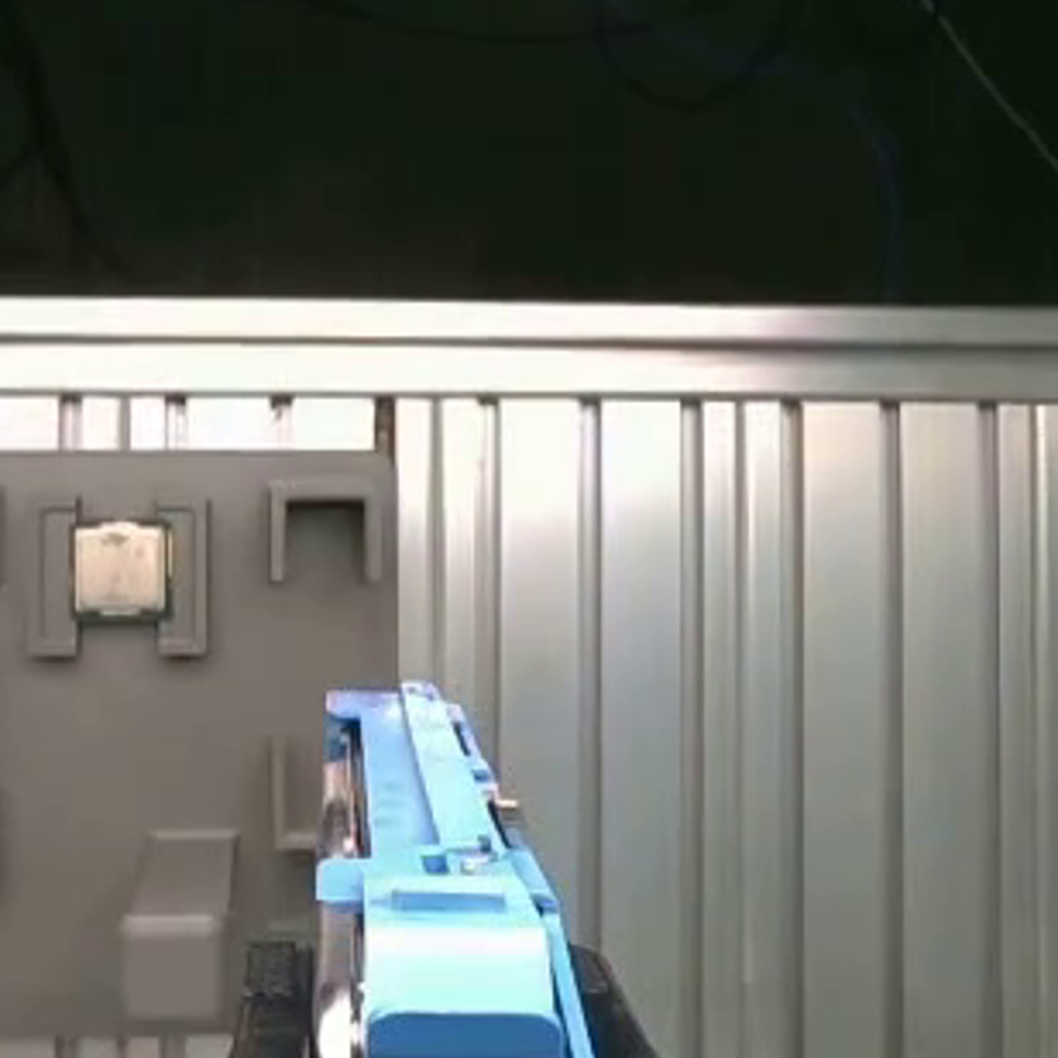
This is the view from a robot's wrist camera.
Where along the depth axis is the small silver chip at (125, 561), counting from the camera?
Options: 0.862 m | 0.493 m
-> 0.493 m
Before I do anything, I need to know how wide the small silver chip at (125, 561) is.
Options: 0.057 m | 0.013 m | 0.021 m | 0.035 m
-> 0.035 m
